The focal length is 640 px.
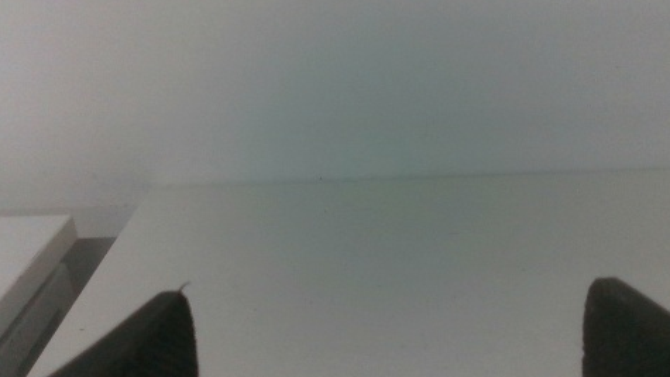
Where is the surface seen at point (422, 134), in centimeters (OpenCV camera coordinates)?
(8.8, -5.4, 64.0)

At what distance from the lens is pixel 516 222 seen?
556 millimetres

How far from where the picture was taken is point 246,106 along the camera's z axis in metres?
0.63

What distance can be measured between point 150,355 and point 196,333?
360 millimetres

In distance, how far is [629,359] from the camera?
3.84 inches

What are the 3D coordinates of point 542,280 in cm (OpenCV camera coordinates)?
(15.6, 6.9, 47.4)

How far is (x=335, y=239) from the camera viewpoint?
0.55 m

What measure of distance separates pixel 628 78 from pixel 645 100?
31mm

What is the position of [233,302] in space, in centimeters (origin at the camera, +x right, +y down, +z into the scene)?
(-7.4, 8.4, 47.7)

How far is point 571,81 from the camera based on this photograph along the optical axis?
60.8 centimetres

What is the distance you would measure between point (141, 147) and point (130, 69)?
3.18 inches

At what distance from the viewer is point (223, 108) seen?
63.6cm

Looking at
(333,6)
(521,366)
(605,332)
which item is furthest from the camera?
(333,6)

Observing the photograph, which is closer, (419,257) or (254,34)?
(419,257)

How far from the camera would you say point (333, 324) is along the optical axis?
1.462 ft

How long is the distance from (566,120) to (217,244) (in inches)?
14.10

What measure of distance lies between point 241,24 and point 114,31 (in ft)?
0.39

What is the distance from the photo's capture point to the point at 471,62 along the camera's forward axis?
605 millimetres

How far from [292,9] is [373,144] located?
0.508 feet

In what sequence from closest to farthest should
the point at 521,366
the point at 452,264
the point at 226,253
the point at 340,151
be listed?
the point at 521,366, the point at 452,264, the point at 226,253, the point at 340,151

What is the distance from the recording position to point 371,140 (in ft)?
2.11

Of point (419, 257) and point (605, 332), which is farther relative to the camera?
point (419, 257)

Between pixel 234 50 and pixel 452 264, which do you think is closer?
pixel 452 264
